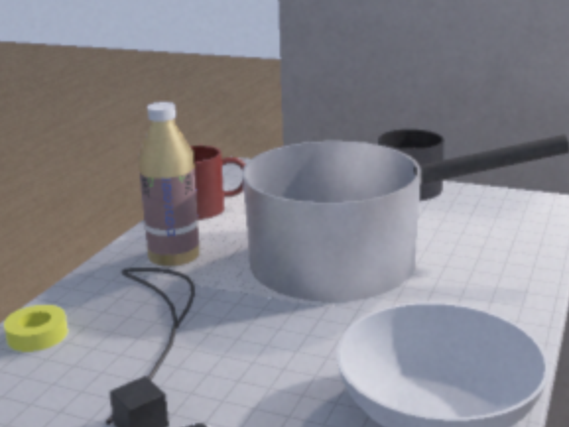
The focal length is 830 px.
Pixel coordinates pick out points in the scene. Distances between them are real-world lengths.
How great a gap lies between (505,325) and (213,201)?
1.554 ft

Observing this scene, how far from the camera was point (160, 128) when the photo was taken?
0.93m

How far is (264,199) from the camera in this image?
87.7 centimetres

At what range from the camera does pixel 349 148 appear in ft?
3.36

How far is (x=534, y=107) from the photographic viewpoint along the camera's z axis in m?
1.35

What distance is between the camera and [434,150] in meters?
1.11

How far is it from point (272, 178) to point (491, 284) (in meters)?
0.29

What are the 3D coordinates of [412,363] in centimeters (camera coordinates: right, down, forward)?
(11.7, 13.6, 76.5)

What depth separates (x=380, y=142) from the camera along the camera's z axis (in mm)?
1137

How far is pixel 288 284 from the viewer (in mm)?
900

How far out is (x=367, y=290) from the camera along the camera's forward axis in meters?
0.89

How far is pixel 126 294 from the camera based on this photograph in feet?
3.03

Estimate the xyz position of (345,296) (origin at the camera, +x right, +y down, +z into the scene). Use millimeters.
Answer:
(65, 88, 890)

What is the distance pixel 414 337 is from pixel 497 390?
0.293ft

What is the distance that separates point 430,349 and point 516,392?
0.09 meters

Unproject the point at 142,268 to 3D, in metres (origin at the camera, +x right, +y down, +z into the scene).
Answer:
(-0.164, 0.064, 0.969)
